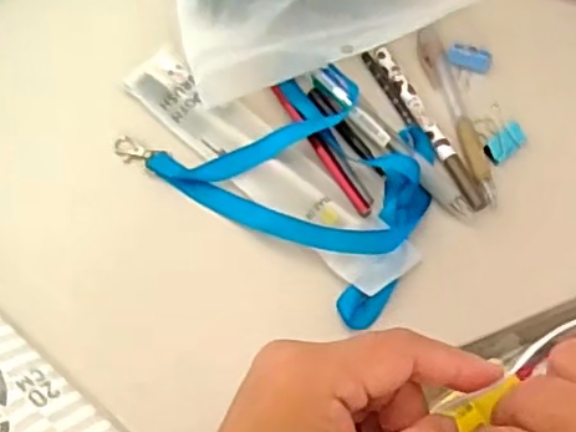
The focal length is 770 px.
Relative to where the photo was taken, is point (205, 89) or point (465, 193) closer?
point (465, 193)

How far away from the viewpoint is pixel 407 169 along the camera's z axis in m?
0.46

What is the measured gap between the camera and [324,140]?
476 mm

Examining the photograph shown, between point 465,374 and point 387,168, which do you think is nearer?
point 465,374

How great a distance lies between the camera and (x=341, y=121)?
1.577ft

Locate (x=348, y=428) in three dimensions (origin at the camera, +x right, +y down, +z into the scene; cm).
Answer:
(2.1, 7.2, 25.5)

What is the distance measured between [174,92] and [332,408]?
0.30 meters

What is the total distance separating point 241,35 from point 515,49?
179mm

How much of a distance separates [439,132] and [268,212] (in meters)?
0.12

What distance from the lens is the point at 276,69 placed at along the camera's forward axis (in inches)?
19.56

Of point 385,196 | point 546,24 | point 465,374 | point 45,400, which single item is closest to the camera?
point 465,374

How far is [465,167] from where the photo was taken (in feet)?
1.52

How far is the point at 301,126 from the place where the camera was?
1.582 ft

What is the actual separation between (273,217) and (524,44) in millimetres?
209

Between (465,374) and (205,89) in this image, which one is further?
(205,89)

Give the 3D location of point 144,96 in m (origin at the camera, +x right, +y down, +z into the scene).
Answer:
(-0.090, -0.075, 0.507)

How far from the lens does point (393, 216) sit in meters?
0.45

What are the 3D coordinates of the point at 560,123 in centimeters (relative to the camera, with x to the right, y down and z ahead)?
(17.5, -5.9, 49.0)

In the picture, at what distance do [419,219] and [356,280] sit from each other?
0.06 meters

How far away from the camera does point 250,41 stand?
0.49 m

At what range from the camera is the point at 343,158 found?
47.1cm

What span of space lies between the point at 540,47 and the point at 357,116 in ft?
0.46

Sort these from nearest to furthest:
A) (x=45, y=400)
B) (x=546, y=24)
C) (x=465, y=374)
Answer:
(x=465, y=374) < (x=45, y=400) < (x=546, y=24)
